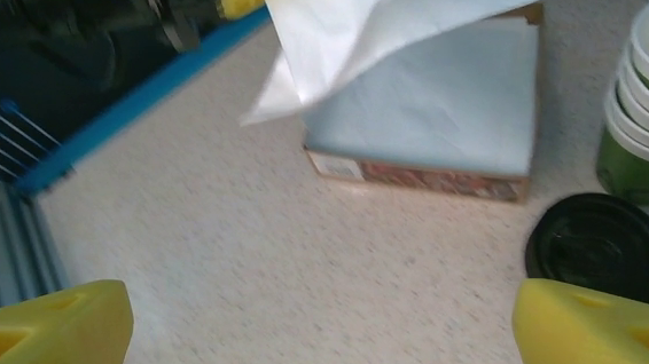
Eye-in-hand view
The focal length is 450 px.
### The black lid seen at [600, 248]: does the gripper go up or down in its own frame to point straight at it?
down

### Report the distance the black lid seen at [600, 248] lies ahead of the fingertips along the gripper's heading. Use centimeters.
19.8cm

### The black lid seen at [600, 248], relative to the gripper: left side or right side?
right

